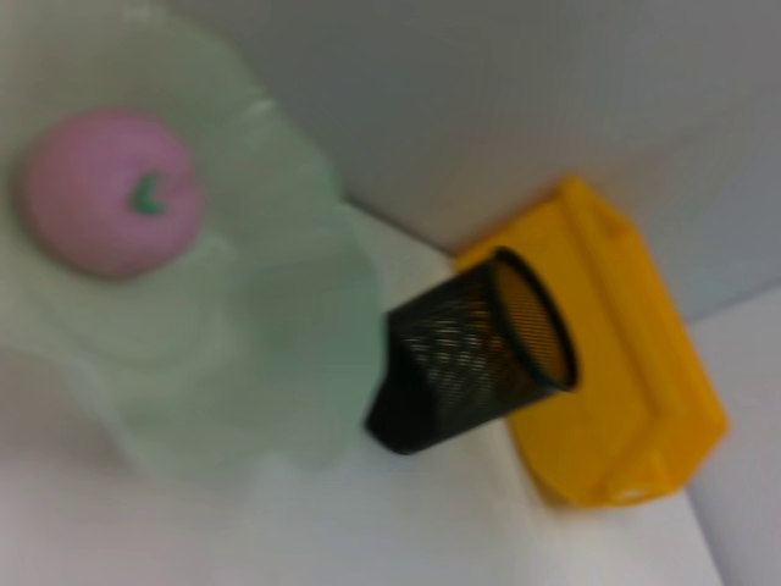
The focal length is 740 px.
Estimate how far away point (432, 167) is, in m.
0.494
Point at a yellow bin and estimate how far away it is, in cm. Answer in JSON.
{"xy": [625, 440], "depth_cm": 48.2}
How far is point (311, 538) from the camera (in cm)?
33.1
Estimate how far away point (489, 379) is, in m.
0.370
